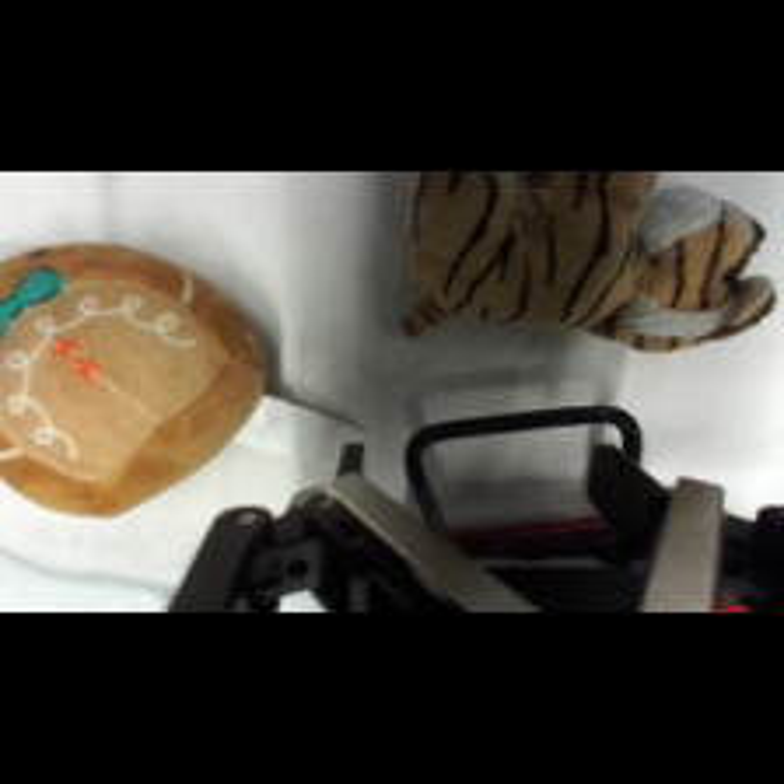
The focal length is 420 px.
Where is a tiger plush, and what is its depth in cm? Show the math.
Location: (600, 253)
Edge pixels: (413, 253), (742, 265)
Size in the image = sqrt((742 - 413)^2 + (265 - 253)^2) = 329 px
Physical size: about 11.8 cm
Distance = focal length * physical size / size in the image = 420 * 11.8 / 329 = 15.1 cm
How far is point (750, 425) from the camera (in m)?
0.220
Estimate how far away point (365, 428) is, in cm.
21.4
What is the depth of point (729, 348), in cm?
21.1
